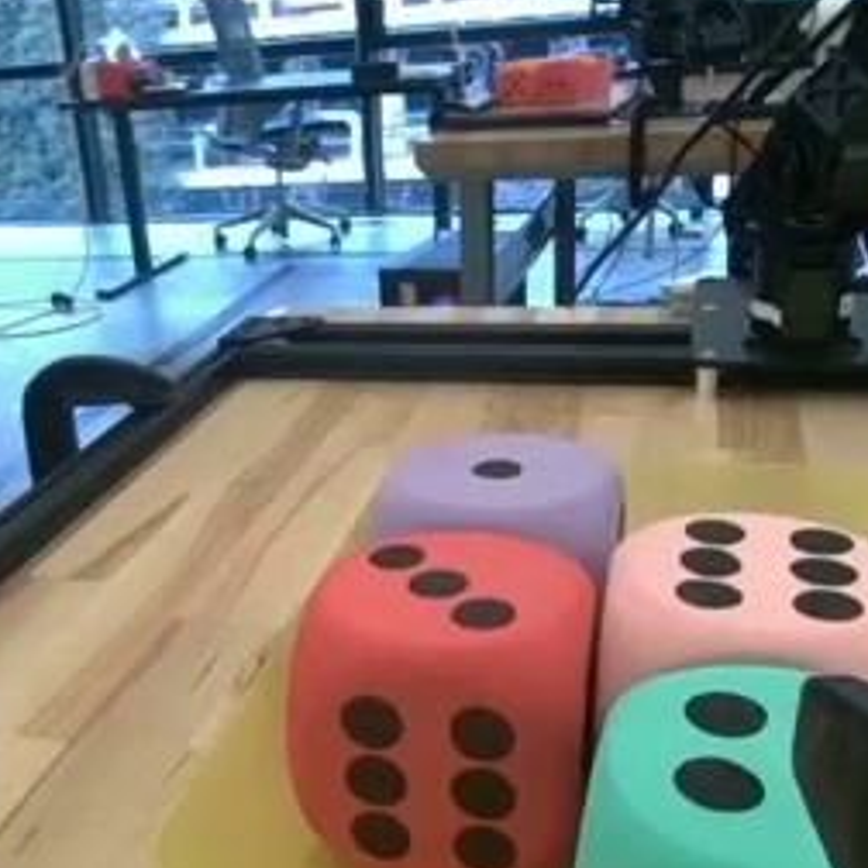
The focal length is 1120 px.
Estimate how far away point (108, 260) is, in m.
5.038
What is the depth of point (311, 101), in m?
4.403
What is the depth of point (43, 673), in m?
0.445
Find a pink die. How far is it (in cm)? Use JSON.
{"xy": [738, 587], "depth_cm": 29.7}
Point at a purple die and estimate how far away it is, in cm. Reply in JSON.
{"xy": [511, 483], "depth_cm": 37.4}
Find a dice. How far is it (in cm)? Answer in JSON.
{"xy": [442, 649], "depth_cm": 28.3}
